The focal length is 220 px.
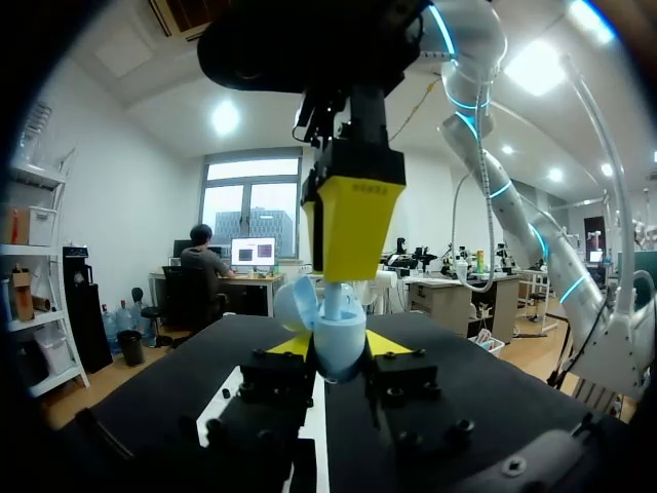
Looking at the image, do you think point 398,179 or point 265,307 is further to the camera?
point 265,307

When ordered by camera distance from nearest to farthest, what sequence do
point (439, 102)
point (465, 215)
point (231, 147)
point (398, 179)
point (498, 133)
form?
point (398, 179), point (439, 102), point (498, 133), point (231, 147), point (465, 215)

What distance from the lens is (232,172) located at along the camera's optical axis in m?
2.944

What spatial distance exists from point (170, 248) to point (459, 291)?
3456mm

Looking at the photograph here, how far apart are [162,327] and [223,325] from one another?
86.40 inches

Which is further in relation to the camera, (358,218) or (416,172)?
(416,172)

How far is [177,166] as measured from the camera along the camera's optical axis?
2.394 meters

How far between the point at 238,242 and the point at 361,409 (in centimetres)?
243.8

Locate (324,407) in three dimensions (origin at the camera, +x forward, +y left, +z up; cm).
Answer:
(23.6, 1.8, -21.0)

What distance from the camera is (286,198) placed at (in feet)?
9.837

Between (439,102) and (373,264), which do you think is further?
(439,102)

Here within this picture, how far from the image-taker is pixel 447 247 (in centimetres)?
289.1

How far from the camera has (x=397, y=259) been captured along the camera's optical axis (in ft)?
5.700

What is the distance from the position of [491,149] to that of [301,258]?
10.632 ft

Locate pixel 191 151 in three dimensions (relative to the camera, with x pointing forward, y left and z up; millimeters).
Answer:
(2450, 2213, 1501)

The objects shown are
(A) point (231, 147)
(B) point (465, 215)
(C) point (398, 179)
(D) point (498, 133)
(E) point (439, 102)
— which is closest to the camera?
(C) point (398, 179)

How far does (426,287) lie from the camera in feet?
4.875

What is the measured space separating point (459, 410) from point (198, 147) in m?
3.543

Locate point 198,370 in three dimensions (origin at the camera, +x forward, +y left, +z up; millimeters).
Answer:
(284, 250, -214)

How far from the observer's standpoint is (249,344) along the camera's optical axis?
435 millimetres

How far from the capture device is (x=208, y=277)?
60.33 inches

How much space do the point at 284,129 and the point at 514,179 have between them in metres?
4.326

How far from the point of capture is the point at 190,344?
38.1cm
